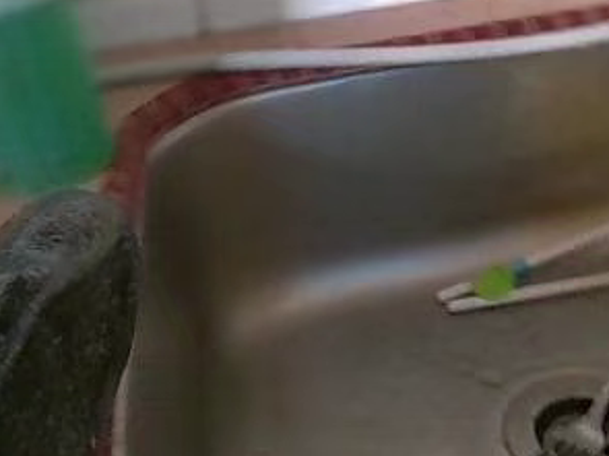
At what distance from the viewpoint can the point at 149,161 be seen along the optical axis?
0.401 metres

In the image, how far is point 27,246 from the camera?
8.4 cm

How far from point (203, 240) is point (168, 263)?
1.96 inches

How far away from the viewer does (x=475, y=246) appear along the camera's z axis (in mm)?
508

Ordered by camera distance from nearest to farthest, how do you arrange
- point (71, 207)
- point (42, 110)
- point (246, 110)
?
point (71, 207), point (42, 110), point (246, 110)

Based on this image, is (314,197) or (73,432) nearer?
(73,432)

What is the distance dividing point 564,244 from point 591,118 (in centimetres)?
8.1

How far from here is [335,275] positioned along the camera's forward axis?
0.497 meters

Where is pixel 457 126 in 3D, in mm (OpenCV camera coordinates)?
(89, -59, 472)

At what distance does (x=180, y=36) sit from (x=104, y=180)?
0.180 meters

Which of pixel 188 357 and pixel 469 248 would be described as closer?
pixel 188 357

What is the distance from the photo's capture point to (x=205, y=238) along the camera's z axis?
0.440 meters

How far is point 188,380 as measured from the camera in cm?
37.7

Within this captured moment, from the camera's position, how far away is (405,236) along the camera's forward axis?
502 millimetres

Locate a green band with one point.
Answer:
(494, 283)

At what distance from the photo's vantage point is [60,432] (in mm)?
79

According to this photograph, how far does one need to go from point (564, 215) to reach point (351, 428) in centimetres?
19.5

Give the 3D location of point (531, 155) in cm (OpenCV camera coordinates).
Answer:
(13.7, -4.3, 48.8)
